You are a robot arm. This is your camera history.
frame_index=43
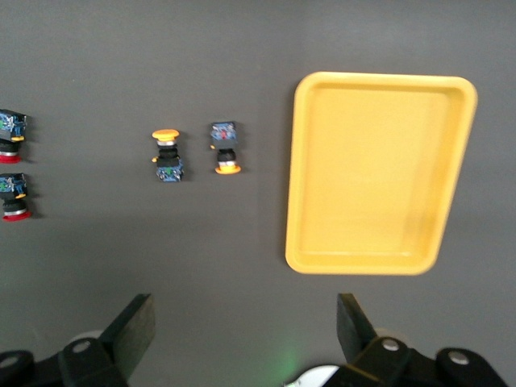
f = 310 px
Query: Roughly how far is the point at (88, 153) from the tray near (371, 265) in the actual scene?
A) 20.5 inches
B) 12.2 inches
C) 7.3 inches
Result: A
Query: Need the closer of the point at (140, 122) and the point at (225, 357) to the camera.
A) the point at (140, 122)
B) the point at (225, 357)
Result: A
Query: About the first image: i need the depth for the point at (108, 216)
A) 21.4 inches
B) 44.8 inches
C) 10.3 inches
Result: A
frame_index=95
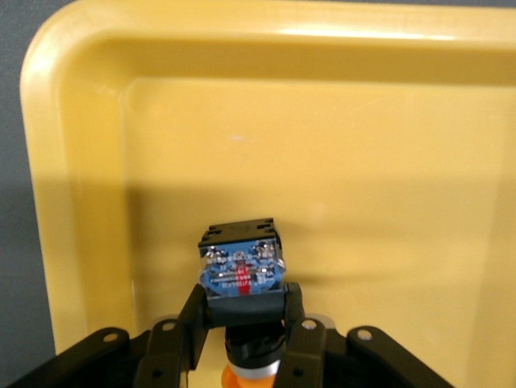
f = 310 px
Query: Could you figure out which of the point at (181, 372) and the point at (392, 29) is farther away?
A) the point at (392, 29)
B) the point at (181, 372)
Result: A
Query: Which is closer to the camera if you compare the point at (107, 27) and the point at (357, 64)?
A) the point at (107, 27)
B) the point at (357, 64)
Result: A
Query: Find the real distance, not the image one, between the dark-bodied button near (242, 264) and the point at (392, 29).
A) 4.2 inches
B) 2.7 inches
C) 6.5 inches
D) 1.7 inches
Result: A
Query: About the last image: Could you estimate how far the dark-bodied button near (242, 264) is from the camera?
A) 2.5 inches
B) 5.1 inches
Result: B
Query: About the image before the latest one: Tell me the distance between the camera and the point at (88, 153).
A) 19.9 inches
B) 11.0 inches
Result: A
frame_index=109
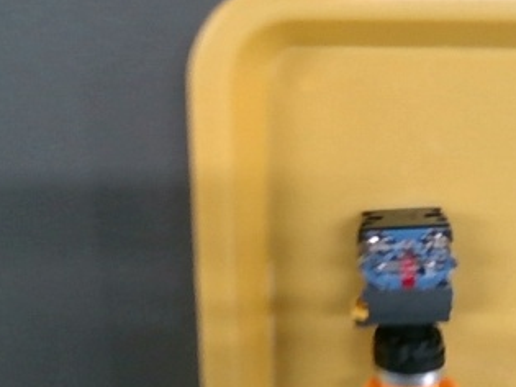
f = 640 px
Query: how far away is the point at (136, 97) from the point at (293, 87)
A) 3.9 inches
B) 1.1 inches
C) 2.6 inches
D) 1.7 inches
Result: C
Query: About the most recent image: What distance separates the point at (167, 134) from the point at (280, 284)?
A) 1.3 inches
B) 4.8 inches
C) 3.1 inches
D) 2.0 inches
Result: C
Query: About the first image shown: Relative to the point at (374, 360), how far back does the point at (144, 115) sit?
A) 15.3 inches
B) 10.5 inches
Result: A
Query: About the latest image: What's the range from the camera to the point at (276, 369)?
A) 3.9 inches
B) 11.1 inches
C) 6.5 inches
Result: B
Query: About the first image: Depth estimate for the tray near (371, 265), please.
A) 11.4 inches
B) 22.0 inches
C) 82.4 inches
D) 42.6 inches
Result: B
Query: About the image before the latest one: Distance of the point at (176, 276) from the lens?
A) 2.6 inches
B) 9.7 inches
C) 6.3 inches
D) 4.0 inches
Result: C
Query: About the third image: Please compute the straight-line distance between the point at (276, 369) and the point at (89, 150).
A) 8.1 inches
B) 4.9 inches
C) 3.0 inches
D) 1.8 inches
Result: B
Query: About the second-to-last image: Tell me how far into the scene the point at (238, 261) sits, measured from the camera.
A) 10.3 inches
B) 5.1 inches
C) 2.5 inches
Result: B
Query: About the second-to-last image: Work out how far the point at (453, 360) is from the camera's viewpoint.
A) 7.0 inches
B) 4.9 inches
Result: A
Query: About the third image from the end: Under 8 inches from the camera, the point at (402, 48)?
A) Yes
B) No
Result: B
